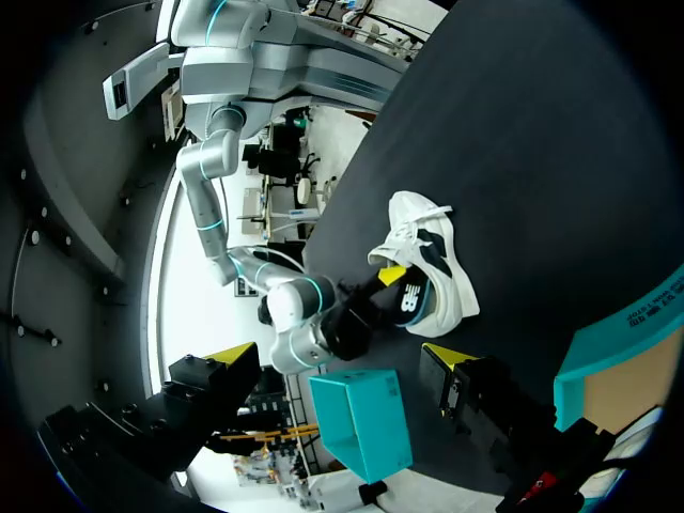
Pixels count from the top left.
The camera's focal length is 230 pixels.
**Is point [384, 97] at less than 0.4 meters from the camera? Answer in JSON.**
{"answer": false}

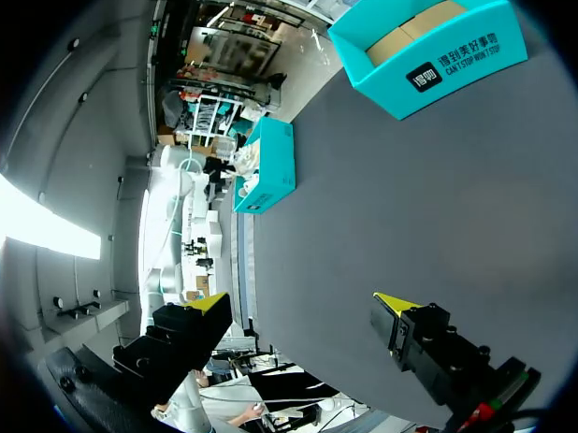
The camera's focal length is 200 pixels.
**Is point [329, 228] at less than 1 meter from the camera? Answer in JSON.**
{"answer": true}

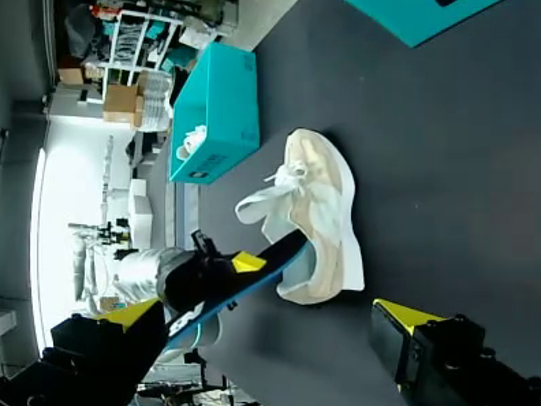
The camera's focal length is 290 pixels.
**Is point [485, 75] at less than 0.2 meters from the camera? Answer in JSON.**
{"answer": false}

